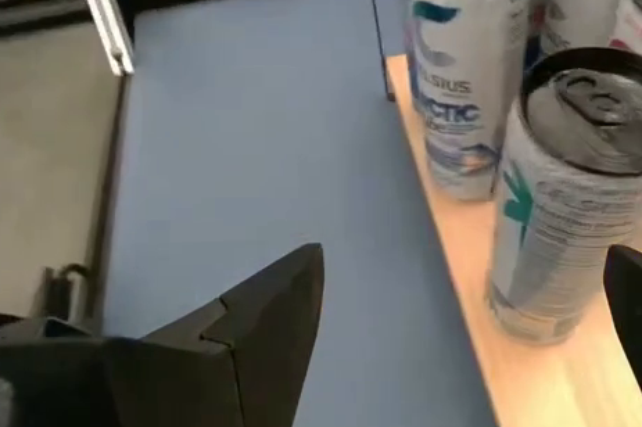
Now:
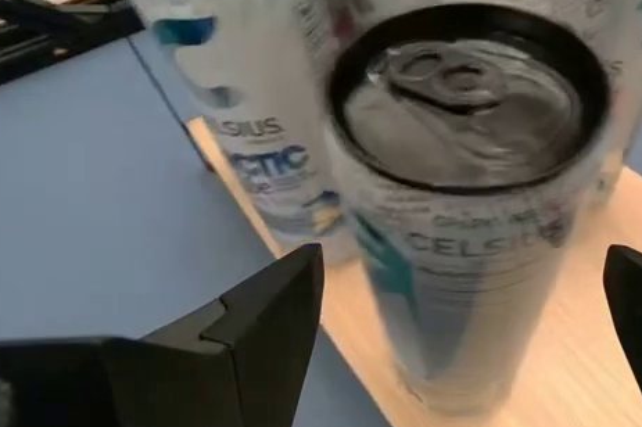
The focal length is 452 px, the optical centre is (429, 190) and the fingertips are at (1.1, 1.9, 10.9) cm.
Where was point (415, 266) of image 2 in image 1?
[535, 203]
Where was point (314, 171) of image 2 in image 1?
[479, 126]
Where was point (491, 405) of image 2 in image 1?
[547, 337]
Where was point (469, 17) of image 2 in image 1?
[626, 61]
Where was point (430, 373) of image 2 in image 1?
[513, 292]
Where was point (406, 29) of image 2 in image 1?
[582, 59]
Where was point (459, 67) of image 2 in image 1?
[605, 94]
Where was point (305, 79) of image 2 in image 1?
[498, 62]
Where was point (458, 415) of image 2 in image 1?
[519, 336]
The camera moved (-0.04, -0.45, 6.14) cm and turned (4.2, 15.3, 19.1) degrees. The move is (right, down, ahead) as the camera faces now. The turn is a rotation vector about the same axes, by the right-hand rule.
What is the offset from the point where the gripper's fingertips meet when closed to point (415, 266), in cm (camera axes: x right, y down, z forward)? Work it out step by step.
Match in image 1: (535, 203)
Lens distortion: small
Corrected for the turn = (535, 203) rotated by (-4.2, -15.3, -19.1) degrees = (419, 220)
Disparity in y = 220 - 266 = -46 px
Pixels from centre = 220 - 190 = 30 px
Depth = (focal length * move down - pixels from centre * move ahead) / disparity = (452 * (-0.45) - 30 * 6.14) / (-46) = (-203.4 - 184.2) / (-46) = -387.6 / (-46) = 8.4 cm
Right of the camera = (x - centre x) * depth / focal length = (415 - 429) * 8.4 / 452 = -0.3 cm
Down from the camera = (y - centre y) * depth / focal length = (266 - 190) * 8.4 / 452 = 1.4 cm
Offset = (right, down, depth) - fingertips = (-0.3, 1.4, 8.4) - (1.1, 1.9, 10.9) = (-1.4, -0.5, -2.5) cm
Would the fingertips close on that exact spot? maybe
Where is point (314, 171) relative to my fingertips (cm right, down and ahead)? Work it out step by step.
Match in image 1: (479, 126)
Lens distortion: small
Corrected for the turn = (479, 126) rotated by (-4.2, -15.3, -19.1) degrees = (341, 166)
Disparity in x = 341 - 314 = 27 px
Pixels from centre = 341 - 429 = -88 px
Depth = (focal length * move right - pixels from centre * move ahead) / disparity = (452 * (-0.04) - (-88) * 6.14) / 27 = (-18.08 - (-540.32)) / 27 = 522.24 / 27 = 19.3 cm
Right of the camera = (x - centre x) * depth / focal length = (314 - 429) * 19.3 / 452 = -4.9 cm
Down from the camera = (y - centre y) * depth / focal length = (171 - 190) * 19.3 / 452 = -0.8 cm
Offset = (right, down, depth) - fingertips = (-4.9, -0.8, 19.3) - (1.1, 1.9, 10.9) = (-6.0, -2.7, 8.4) cm
Would the fingertips close on that exact spot? no
